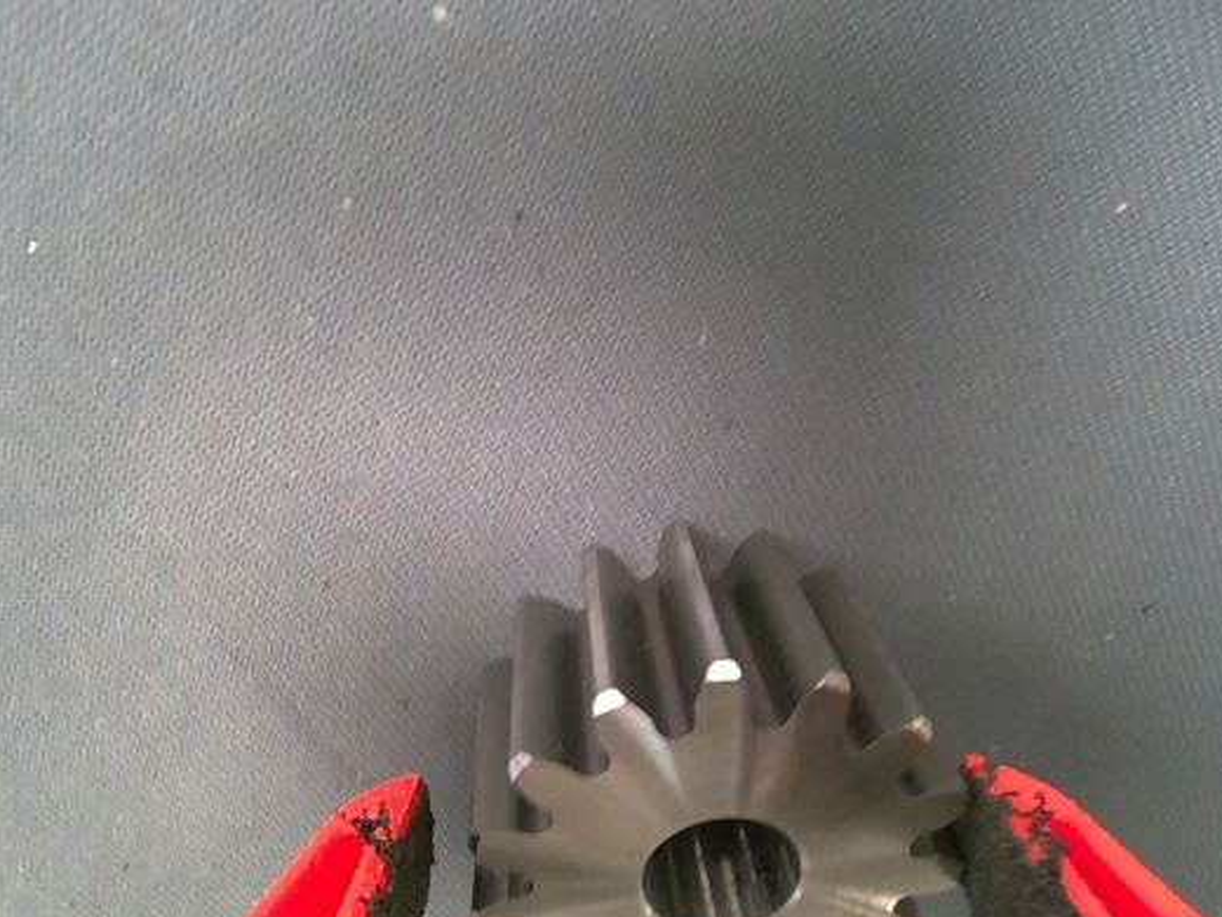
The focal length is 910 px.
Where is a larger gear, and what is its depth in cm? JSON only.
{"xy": [732, 793], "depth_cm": 8.0}
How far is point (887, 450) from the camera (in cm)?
9.9
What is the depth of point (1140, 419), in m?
0.10
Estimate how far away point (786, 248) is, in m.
0.09
